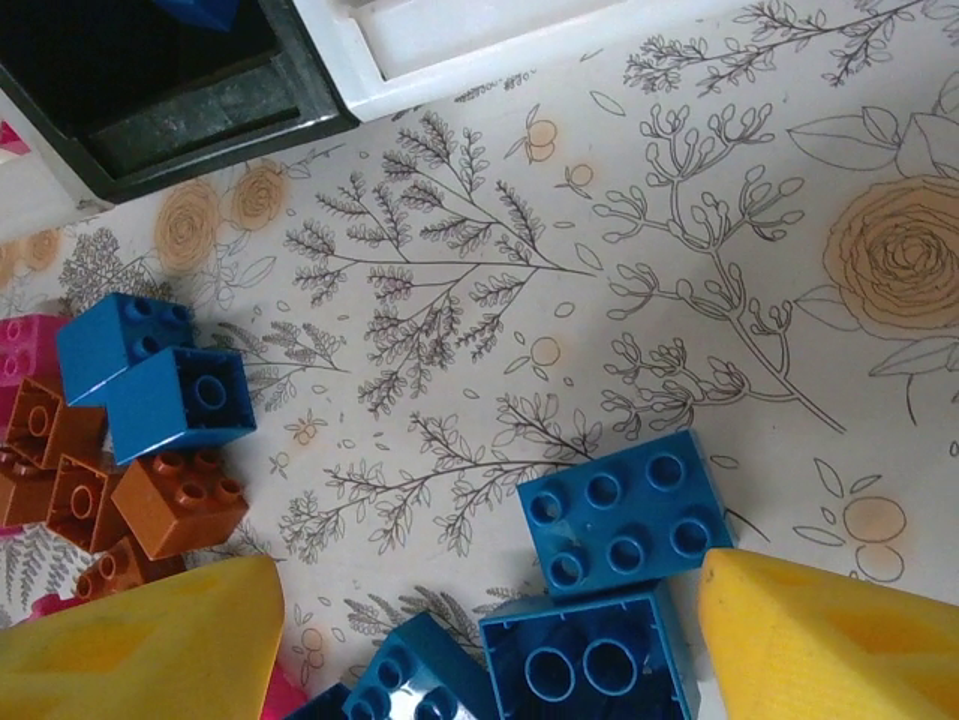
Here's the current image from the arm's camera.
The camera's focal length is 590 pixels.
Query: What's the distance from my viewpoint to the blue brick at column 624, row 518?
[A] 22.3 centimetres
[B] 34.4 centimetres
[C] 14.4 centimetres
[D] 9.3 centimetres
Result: C
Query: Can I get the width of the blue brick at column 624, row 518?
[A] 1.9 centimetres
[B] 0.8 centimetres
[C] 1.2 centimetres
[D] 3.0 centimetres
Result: D
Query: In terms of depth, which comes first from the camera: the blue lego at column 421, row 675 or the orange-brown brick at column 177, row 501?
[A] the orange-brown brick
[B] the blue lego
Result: B
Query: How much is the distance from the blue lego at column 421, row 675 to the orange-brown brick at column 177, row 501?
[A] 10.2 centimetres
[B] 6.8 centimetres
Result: A
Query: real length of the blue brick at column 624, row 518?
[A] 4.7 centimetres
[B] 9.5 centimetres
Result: A
